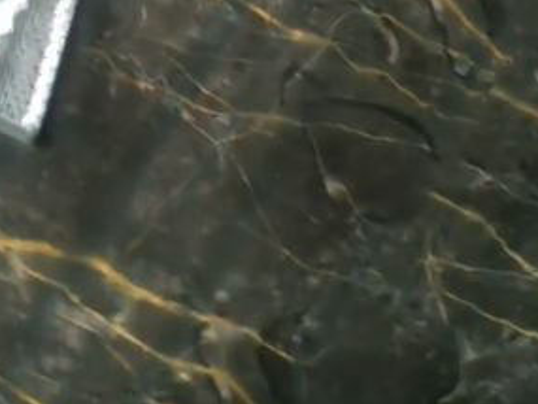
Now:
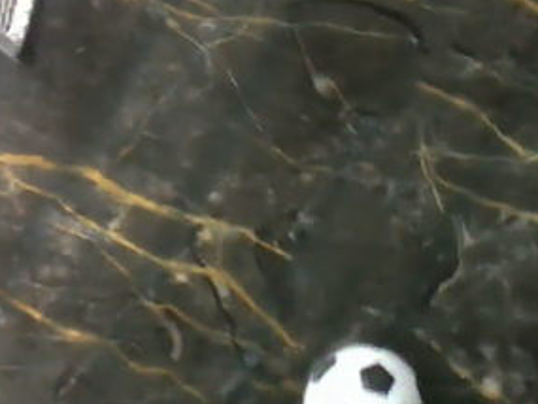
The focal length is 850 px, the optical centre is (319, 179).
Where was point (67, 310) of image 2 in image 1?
[69, 403]
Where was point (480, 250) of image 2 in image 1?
[482, 365]
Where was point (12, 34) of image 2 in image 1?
[26, 124]
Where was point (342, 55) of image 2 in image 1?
[354, 159]
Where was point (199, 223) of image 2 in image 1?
[204, 321]
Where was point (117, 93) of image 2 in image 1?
[129, 185]
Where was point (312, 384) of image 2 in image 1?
out of view
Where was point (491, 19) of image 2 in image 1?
[504, 132]
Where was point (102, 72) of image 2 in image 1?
[115, 163]
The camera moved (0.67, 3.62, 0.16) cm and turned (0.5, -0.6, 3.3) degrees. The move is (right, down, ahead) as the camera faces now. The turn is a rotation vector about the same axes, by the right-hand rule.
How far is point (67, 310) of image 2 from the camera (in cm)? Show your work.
Same point in image 1: (69, 403)
Lens distortion: small
With the camera's turn undone = (69, 403) rotated by (-0.5, 0.6, -3.3) degrees = (92, 424)
Shift in y = 424 − 310 = 114 px
Pixels from centre = 424 − 179 = 245 px
Depth = (focal length × move down − pixels from centre × move ahead) / shift = (850 × 3.62 − 245 × 0.16) / 114 = (3077 − 39.2) / 114 = 3037.8 / 114 = 26.6 cm
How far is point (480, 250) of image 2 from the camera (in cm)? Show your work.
Same point in image 1: (482, 365)
Lens distortion: small
With the camera's turn undone = (482, 365) rotated by (-0.5, 0.6, -3.3) degrees = (502, 363)
Shift in y = 363 − 250 = 113 px
Pixels from centre = 363 − 179 = 184 px
Depth = (focal length × move down − pixels from centre × move ahead) / shift = (850 × 3.62 − 184 × 0.16) / 113 = (3077 − 29.44) / 113 = 3047.56 / 113 = 27.0 cm
